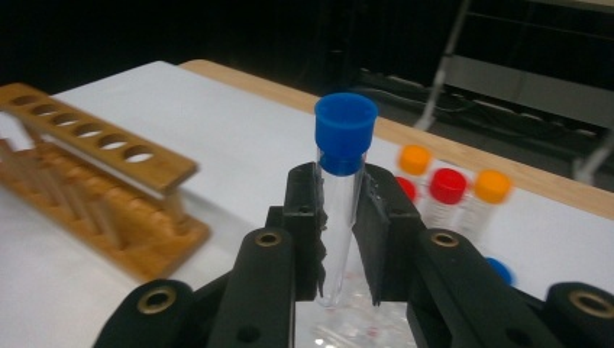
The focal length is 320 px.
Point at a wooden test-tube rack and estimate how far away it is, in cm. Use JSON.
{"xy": [96, 177], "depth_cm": 32.0}
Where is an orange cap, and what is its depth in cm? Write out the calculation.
Pixel: (493, 183)
Edges: (485, 201), (499, 172)
Span in pixels = sqrt((499 - 485)**2 + (201 - 172)**2) = 32 px
Physical span ~ 2.0 cm
Depth = focal length * physical span / span in pixels = 320 * 2.0 / 32 = 20.0 cm
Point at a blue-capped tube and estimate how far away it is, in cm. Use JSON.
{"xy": [346, 112], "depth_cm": 6.8}
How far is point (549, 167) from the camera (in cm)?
150.8
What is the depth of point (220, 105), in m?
0.485
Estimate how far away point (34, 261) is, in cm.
25.7
